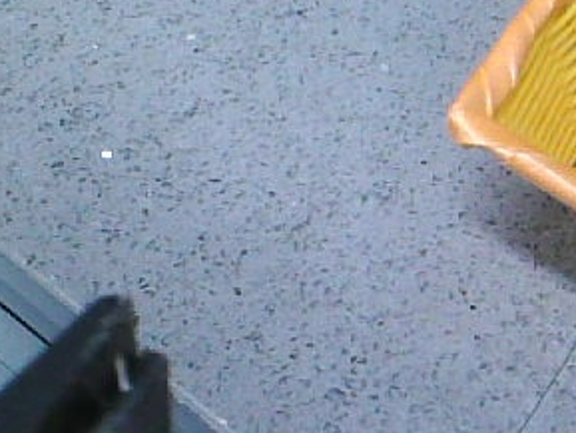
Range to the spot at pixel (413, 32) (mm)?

It's about 398 mm away.

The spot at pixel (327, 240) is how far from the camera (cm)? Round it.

Around 35 cm.

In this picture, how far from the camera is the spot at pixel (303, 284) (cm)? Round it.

I'd estimate 34 cm.

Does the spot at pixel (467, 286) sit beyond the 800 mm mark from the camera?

No

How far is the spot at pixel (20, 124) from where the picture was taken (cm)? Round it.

38 cm or so.

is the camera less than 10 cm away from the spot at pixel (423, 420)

No

